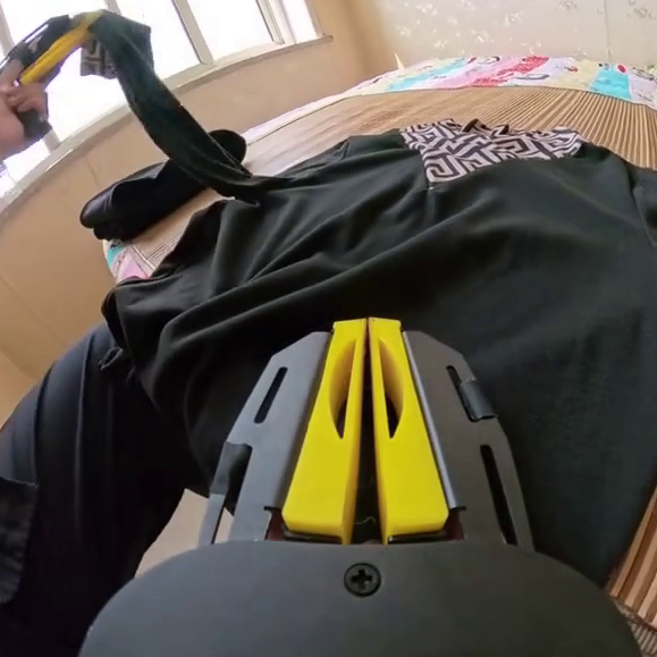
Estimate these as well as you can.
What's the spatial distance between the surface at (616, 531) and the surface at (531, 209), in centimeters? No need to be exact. 20 cm
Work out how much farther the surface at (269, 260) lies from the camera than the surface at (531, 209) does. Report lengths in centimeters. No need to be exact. 5 cm
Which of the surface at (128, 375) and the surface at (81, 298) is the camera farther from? The surface at (81, 298)
